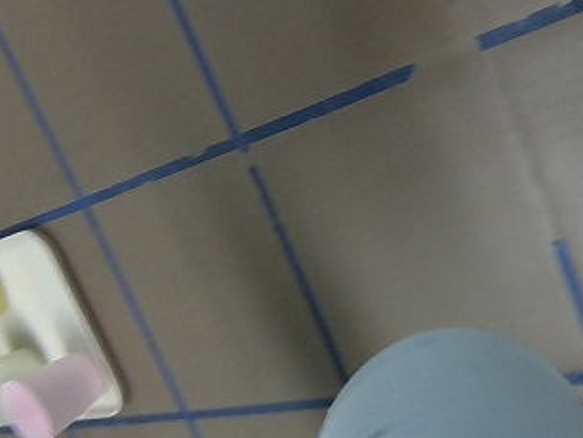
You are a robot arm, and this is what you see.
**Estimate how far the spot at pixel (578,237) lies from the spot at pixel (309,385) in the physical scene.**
12.5 in

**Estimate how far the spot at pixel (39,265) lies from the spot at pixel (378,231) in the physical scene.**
18.3 in

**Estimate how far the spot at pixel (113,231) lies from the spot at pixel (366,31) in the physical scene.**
15.1 in

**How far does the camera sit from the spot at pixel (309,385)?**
31.0 in

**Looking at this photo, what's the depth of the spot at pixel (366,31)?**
23.6 in

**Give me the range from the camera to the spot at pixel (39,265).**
38.9 in

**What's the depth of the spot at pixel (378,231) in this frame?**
26.1 in

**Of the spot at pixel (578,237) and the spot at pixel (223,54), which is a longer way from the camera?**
the spot at pixel (223,54)

